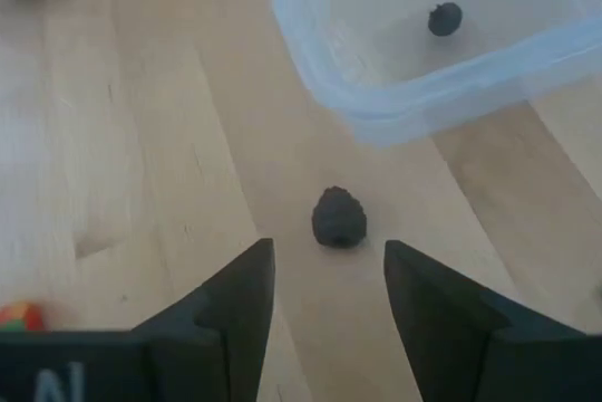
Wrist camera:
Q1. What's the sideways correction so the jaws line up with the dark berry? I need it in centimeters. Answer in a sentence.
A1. It comes to 0.7 centimeters to the right.

